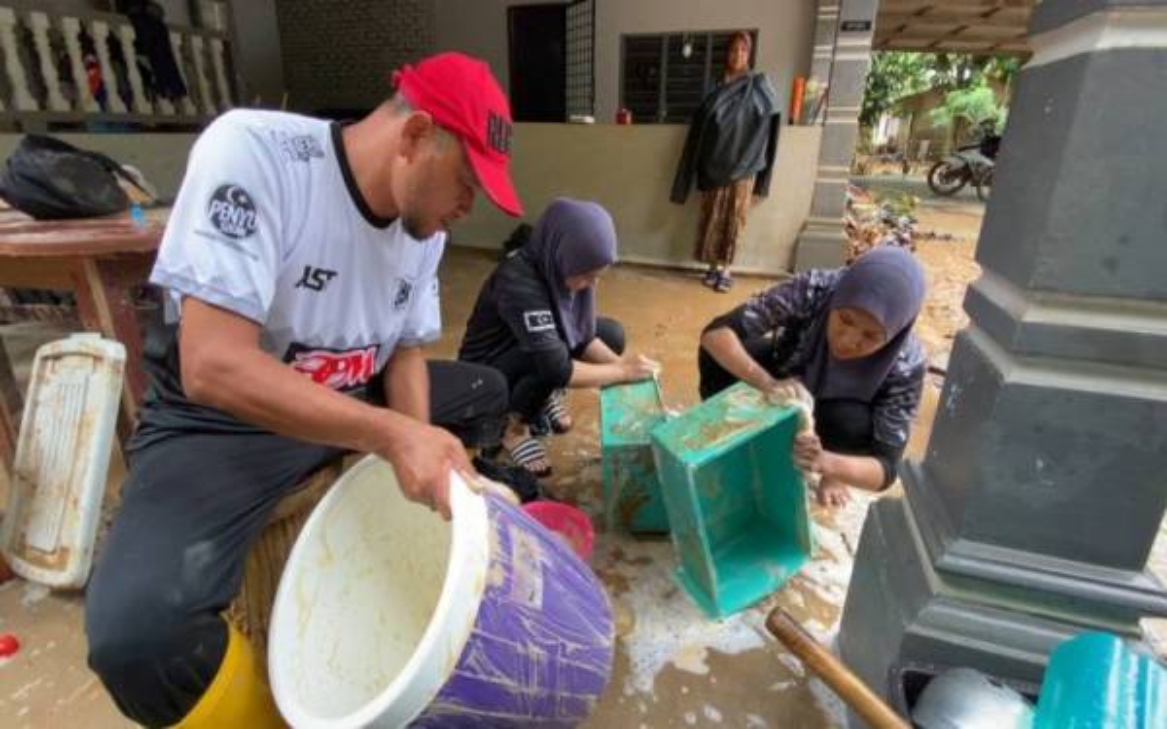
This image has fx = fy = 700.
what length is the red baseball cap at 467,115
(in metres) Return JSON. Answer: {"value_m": 0.231}
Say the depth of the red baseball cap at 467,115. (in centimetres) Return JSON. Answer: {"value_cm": 88.5}
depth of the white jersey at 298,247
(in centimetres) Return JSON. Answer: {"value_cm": 99.2}
